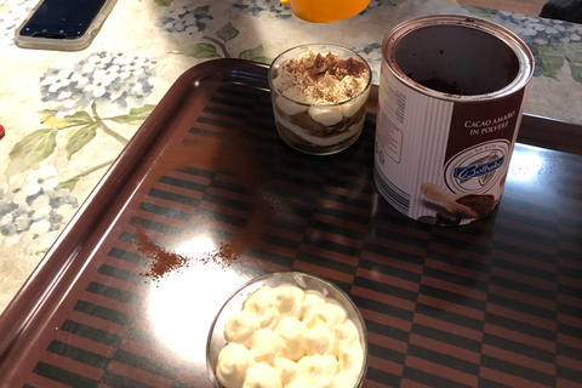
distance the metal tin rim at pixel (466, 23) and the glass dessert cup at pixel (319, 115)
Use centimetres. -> about 12.7 cm
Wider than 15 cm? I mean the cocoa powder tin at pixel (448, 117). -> no
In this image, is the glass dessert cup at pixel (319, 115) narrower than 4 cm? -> no
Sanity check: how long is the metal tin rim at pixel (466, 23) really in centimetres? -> about 10.5 cm
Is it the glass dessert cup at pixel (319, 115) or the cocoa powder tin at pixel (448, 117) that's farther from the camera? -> the glass dessert cup
